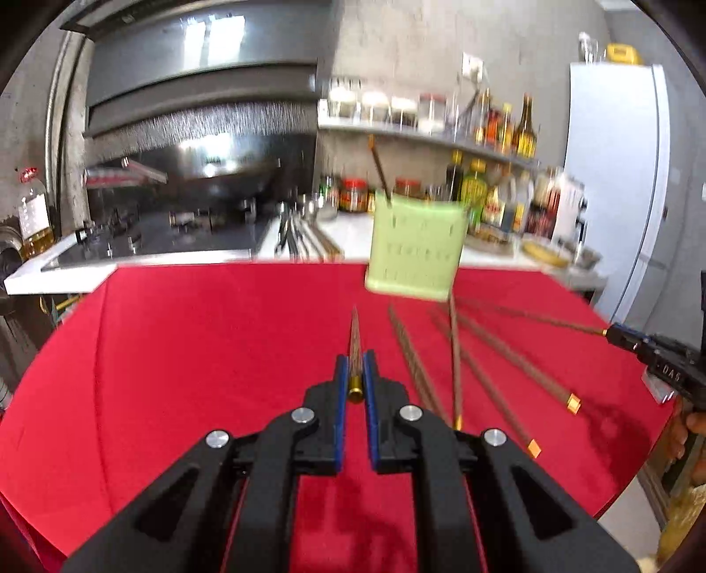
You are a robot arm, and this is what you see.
Query: camera to point (436, 359) distance pls
Answer in a sentence.
Result: Its depth is about 28.8 centimeters.
Query: i need the depth for point (508, 337)
Tell me briefly.
Result: 33.0 centimeters.
Query: Please tell me the depth of point (278, 87) as seen from the camera. Tell me briefly.
Result: 61.4 centimeters from the camera.
Query: Between point (278, 87) and point (508, 337), what's the distance? Answer in a sentence.
Result: It comes to 85.9 centimeters.
Query: Of point (301, 217) and point (308, 332), which lies nearer to the camera? Answer in a sentence.
Result: That's point (308, 332).
Query: the depth at point (408, 314)? Tell me briefly.
Result: Depth: 36.3 centimeters.
Query: How far away does point (445, 287) sit from the point where this was shot? Answer in a sentence.
Result: That's 40.6 centimeters.
